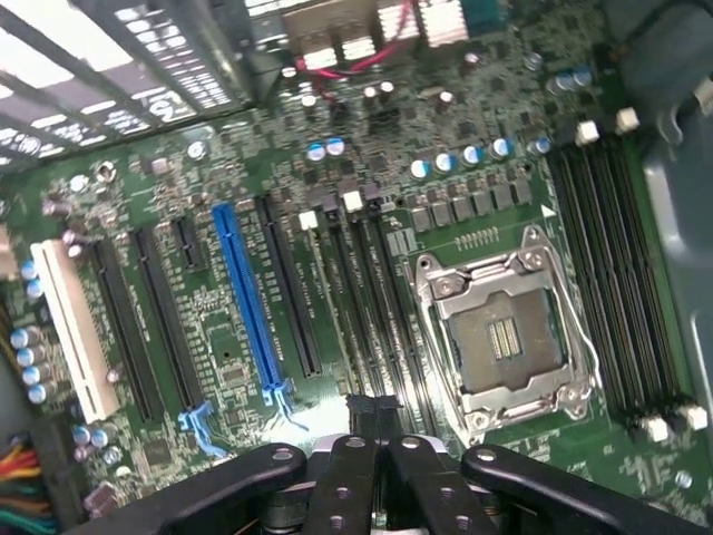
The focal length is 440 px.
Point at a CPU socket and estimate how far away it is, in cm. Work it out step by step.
Position in the image: (507, 336)
Edge pixels: (483, 259), (527, 418)
Size in pixels = √((527 - 483)² + (418 - 259)²) = 165 px
True size ≈ 8.3 cm
Depth = focal length × true size / size in pixels = 440 × 8.3 / 165 = 22.1 cm
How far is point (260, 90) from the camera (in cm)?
21.1
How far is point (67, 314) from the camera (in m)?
0.20
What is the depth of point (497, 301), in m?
0.22
